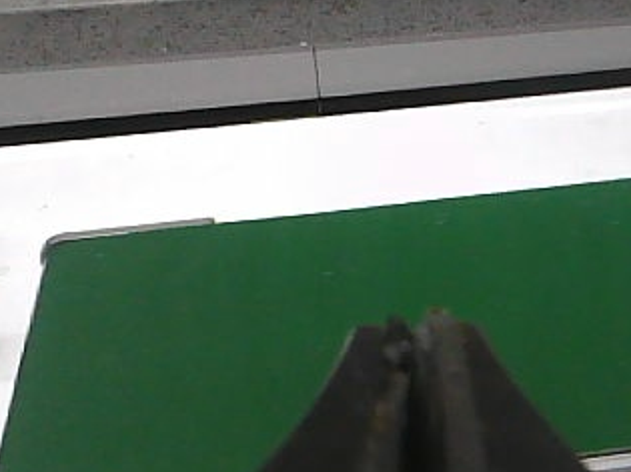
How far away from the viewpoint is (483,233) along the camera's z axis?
447 mm

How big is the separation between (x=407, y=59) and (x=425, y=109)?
0.119 feet

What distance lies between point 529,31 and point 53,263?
0.325 meters

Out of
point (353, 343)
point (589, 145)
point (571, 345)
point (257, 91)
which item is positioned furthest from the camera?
point (257, 91)

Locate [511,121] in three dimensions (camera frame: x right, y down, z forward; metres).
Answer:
(0.126, -0.074, 0.621)

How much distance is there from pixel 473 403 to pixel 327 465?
0.016 m

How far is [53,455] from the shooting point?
1.261 ft

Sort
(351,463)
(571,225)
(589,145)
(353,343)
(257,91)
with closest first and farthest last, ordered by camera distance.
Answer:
(351,463) → (353,343) → (571,225) → (589,145) → (257,91)

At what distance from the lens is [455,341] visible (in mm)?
101

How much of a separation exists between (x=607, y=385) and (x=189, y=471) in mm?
160

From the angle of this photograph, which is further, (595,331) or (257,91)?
(257,91)

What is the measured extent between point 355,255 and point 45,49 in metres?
0.266

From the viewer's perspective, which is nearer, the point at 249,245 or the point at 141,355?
the point at 141,355

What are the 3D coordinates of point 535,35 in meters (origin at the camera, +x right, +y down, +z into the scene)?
(0.142, -0.130, 0.618)

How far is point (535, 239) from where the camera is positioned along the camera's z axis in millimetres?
440

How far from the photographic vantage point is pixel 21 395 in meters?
0.409

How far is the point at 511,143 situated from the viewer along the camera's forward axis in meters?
0.605

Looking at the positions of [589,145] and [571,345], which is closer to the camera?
[571,345]

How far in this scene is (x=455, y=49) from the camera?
24.52 inches

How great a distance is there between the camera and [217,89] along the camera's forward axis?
2.095 ft

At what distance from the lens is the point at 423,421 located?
3.90 inches

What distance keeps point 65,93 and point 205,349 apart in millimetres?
281

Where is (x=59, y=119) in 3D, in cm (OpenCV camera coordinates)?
(-16.4, -7.6, 65.0)
